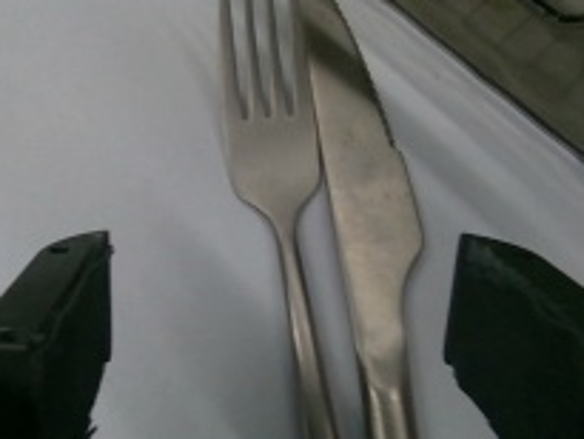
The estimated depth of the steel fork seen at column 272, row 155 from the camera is 16 centimeters.
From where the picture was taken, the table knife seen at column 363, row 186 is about 15 centimeters away.
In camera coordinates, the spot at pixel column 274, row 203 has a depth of 15 centimeters.
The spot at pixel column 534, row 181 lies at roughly 16 centimeters from the camera.
